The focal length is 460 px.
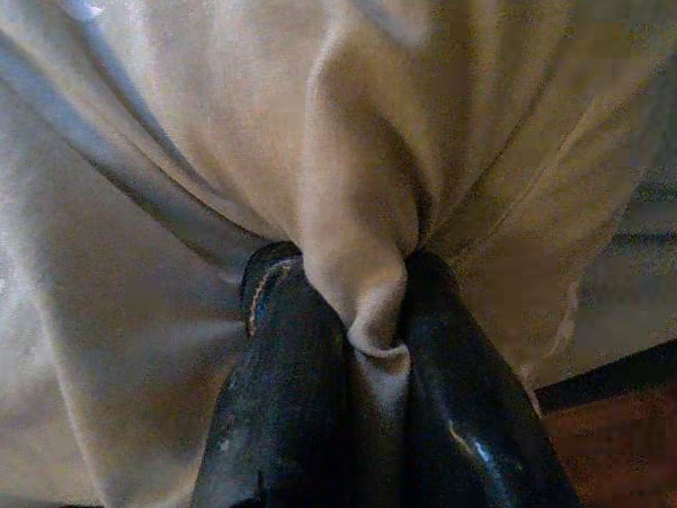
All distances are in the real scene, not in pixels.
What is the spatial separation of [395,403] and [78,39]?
88 mm

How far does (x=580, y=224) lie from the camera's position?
0.308 feet

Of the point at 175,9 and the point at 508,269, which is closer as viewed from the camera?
the point at 175,9

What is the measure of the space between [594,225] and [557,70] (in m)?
0.038

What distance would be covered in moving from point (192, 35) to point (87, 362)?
5.8 cm

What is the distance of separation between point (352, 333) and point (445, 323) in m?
0.013

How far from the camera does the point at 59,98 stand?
0.089 m

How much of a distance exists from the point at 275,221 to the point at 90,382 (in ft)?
0.139

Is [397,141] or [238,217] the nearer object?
[397,141]

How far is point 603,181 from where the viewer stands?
0.089 m

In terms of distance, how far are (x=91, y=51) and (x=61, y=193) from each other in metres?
0.028

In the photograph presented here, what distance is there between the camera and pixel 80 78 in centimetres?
8.7

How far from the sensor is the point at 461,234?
0.093 metres

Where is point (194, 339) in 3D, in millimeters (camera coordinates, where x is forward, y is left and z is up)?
(94, 30, -18)

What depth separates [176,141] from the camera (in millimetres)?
79

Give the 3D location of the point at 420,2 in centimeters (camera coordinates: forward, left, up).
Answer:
(5.7, -1.0, 3.2)

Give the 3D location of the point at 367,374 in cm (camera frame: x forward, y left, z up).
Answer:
(6.3, -0.4, -1.7)

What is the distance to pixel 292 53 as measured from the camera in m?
0.063

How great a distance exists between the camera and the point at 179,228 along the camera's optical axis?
0.313 ft

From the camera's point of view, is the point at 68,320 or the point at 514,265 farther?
the point at 514,265

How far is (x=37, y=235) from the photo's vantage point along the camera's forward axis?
0.081 metres
